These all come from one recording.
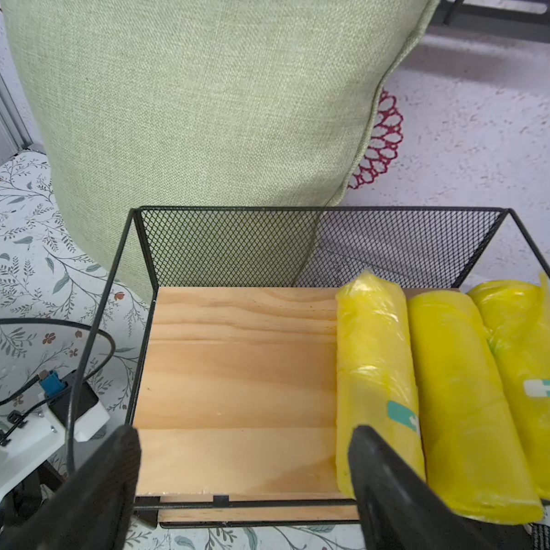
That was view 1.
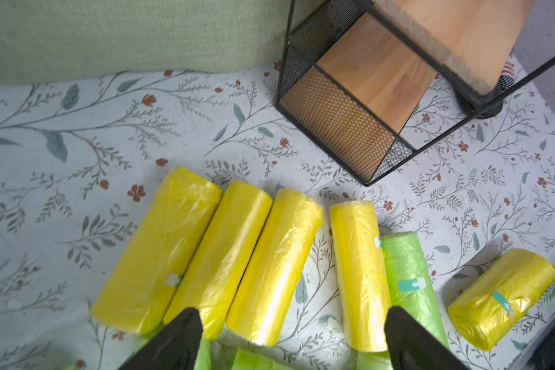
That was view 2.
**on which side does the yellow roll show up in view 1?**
right

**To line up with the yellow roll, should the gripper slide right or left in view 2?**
left

